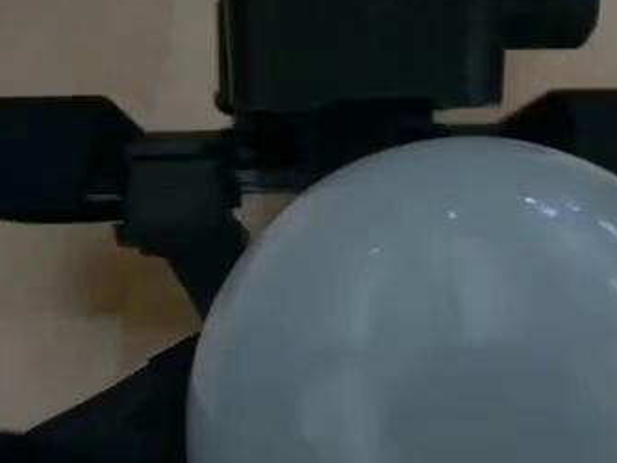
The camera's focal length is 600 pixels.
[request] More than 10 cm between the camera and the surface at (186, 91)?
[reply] yes
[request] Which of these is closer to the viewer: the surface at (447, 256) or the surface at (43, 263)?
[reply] the surface at (447, 256)
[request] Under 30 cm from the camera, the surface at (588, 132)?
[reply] yes
